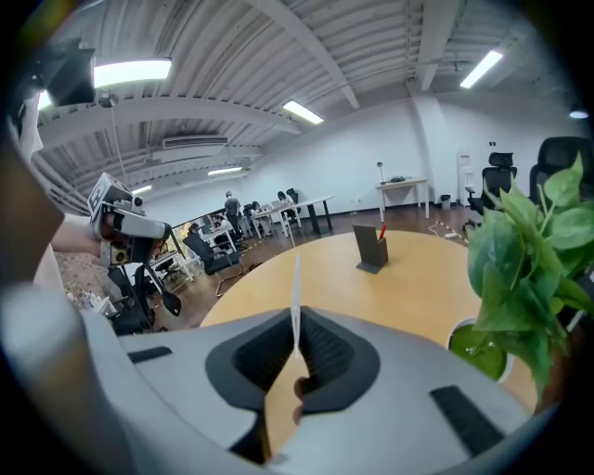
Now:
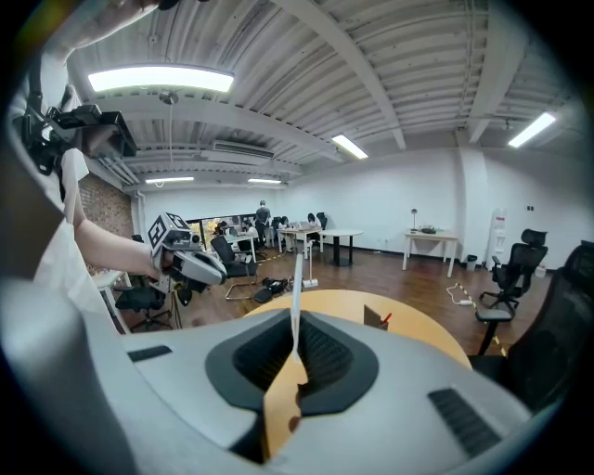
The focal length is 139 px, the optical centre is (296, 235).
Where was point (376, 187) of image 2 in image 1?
[338, 151]
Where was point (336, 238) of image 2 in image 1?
[310, 208]
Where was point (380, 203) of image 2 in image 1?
[346, 165]
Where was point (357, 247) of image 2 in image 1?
[333, 213]
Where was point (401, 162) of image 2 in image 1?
[357, 121]
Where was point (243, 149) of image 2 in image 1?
[195, 141]
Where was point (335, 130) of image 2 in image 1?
[285, 100]
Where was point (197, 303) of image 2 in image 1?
[189, 310]
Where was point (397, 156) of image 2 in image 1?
[353, 116]
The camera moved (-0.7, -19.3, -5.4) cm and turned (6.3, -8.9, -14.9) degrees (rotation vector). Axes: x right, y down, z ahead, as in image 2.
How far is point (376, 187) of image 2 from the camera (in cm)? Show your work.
In image 1: (338, 151)
Lens distortion: too large to triangulate
Depth by eye ≈ 330.8 cm
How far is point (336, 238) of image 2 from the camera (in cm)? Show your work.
In image 1: (310, 208)
Lens distortion: small
Corrected for the turn = (310, 208) rotated by (-6.3, 8.9, 14.9) degrees = (336, 230)
Parallax in y = 230 - 238 = -8 px, too small to triangulate
Depth by eye ≈ 310.7 cm
